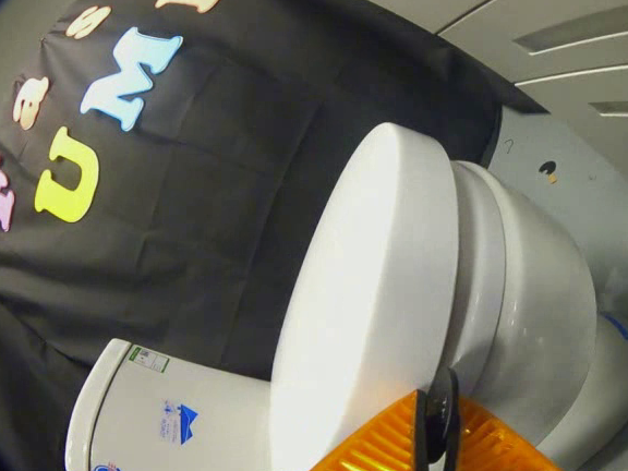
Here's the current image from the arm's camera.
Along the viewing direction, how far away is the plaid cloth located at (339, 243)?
Not in frame.

Given the spot at pixel (539, 60) and the spot at pixel (382, 1), return the one closer to the camera.
The spot at pixel (539, 60).

Depth ordering question: the black cloth backdrop located at (191, 200) in front of the spot at pixel (521, 153) relative to the camera? Reply YES or NO.
NO.

Let me know whether the spot at pixel (157, 378) is farther from the camera than 0.19 m. Reply YES or NO.
YES.

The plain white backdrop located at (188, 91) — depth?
Not in frame.

